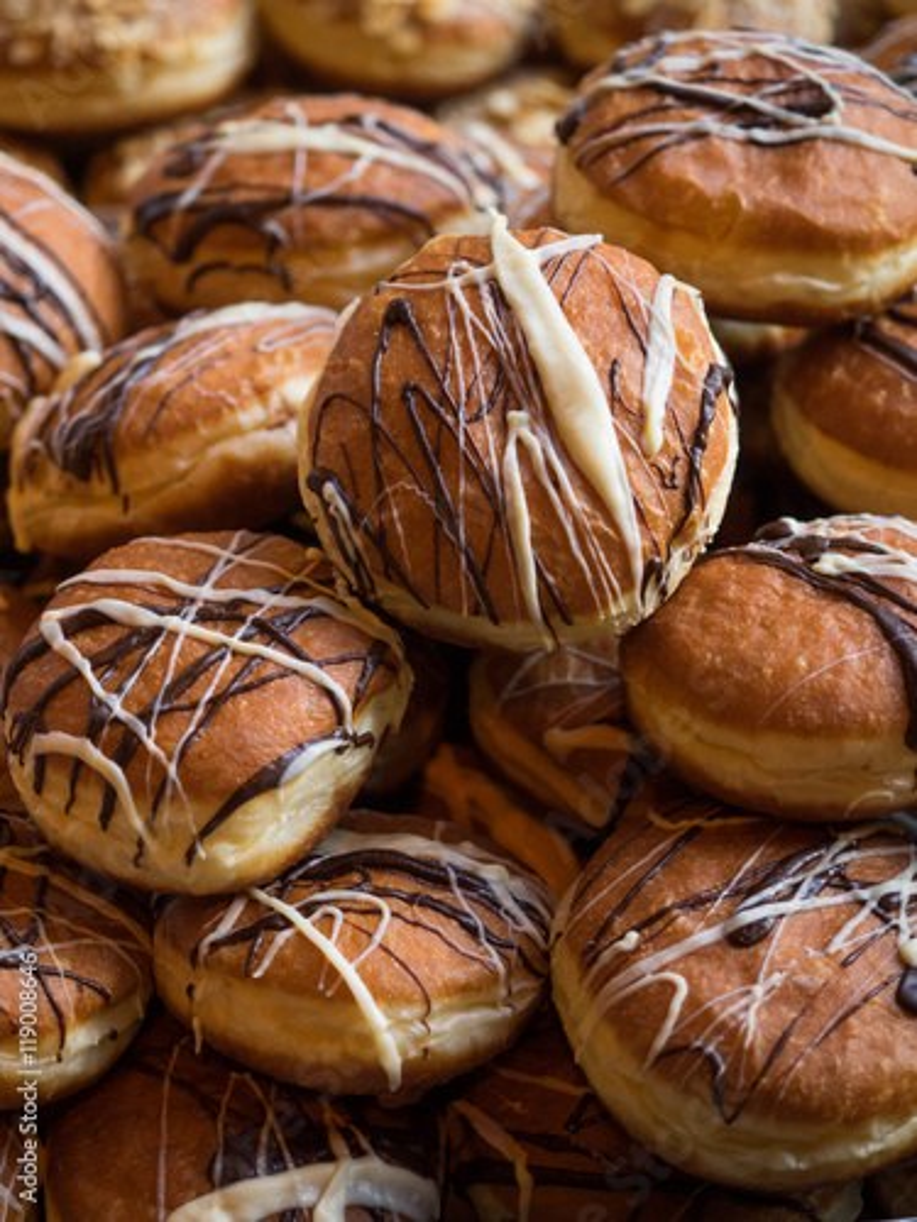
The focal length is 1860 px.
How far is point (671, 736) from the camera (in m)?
0.379
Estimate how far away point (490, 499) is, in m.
0.366
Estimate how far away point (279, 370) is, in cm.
43.3
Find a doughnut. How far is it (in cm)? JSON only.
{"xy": [522, 441], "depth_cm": 36.8}
